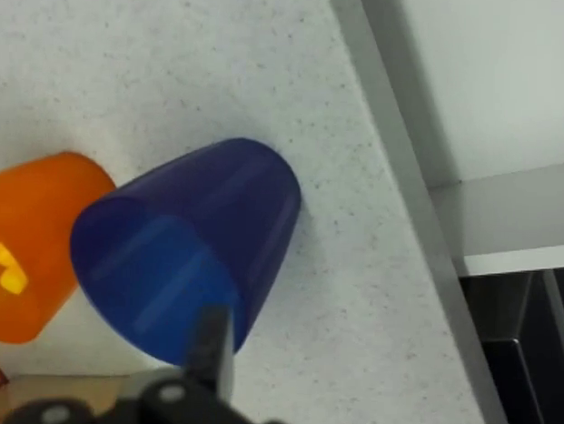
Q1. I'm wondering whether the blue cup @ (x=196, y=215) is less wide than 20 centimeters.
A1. yep

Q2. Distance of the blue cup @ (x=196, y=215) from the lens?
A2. 22.0 centimeters

